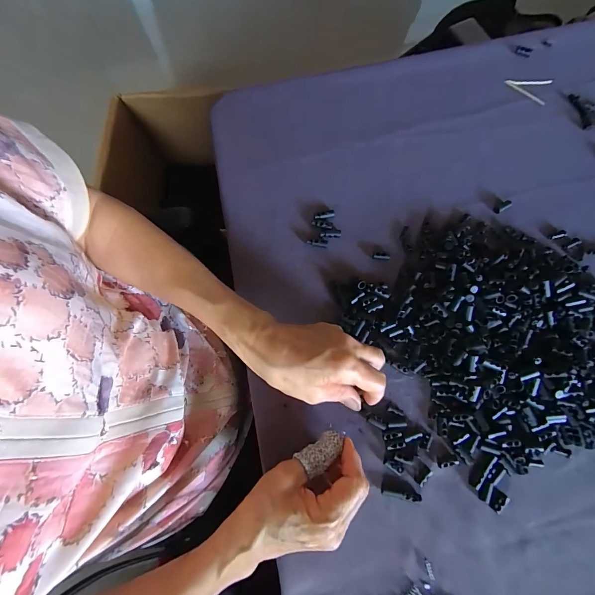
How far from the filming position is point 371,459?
0.314m

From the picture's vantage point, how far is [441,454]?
31.1 centimetres

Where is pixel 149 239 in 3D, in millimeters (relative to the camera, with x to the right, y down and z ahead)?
(-136, -53, 295)

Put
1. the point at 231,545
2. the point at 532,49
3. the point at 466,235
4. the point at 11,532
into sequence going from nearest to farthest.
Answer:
the point at 11,532, the point at 231,545, the point at 466,235, the point at 532,49

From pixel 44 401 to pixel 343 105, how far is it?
44.6 cm

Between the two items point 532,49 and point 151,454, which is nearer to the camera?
point 151,454

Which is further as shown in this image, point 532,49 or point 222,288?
point 532,49

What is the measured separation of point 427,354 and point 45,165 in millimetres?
371

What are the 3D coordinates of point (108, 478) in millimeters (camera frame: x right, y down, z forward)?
(-133, 127, 227)

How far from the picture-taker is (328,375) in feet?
0.842

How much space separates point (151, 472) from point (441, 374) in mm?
283

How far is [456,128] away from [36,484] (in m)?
0.533

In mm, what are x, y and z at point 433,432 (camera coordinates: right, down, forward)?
(133, 133, 317)

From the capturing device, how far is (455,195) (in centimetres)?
39.1

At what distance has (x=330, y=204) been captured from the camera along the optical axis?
38.6 centimetres

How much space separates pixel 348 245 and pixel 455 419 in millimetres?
210

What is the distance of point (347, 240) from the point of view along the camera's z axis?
1.223ft

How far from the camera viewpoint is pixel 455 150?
41.3 cm

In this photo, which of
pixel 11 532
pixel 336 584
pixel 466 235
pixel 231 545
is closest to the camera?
pixel 11 532

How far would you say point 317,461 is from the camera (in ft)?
0.880

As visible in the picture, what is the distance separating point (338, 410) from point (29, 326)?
263mm

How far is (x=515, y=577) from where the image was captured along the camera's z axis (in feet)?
0.938
